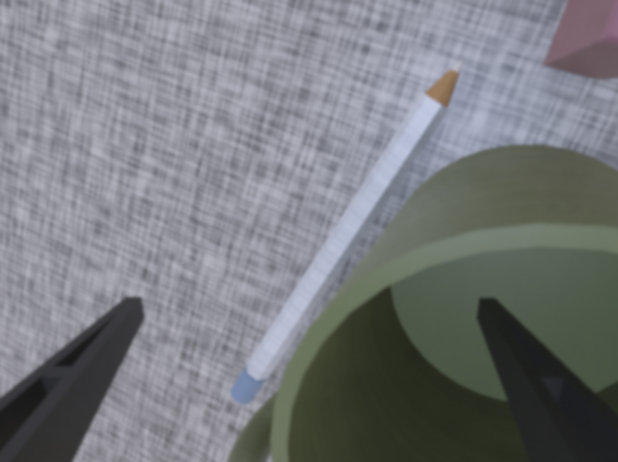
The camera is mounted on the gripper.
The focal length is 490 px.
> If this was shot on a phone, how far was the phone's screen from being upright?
Roughly 64 deg
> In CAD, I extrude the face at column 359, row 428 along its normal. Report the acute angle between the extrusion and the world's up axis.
Roughly 90 deg
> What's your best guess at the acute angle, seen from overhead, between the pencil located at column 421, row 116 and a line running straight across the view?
Roughly 59 deg
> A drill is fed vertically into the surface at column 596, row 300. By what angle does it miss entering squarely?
Roughly 0 deg
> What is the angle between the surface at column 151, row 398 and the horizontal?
Roughly 0 deg
